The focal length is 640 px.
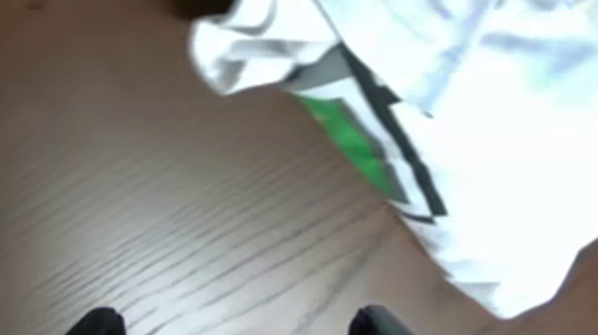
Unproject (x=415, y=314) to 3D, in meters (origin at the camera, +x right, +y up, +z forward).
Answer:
(0.054, -0.070, 0.320)

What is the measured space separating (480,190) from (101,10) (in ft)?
0.510

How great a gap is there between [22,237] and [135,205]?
0.044 meters

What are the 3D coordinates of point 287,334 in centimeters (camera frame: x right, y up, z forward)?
(-0.6, -7.4, 29.6)

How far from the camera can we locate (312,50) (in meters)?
0.206

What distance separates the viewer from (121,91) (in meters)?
0.242

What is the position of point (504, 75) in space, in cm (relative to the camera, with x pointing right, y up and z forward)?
(7.2, 3.3, 23.4)

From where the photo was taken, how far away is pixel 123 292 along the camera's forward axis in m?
0.262

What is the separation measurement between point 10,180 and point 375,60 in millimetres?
142

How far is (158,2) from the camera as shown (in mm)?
239

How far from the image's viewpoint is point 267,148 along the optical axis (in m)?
0.270

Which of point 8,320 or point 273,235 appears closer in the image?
point 8,320

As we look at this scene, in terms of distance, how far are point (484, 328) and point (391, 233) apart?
78 mm

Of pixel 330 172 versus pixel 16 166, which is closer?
pixel 16 166

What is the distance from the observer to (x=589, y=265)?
0.352 meters

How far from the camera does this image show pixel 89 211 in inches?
9.79

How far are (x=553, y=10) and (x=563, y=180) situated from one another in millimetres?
66

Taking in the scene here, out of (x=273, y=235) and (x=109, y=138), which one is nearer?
(x=109, y=138)

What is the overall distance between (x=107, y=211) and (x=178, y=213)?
2.9 centimetres

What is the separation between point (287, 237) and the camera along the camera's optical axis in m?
0.284

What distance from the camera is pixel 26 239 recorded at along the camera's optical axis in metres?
0.242
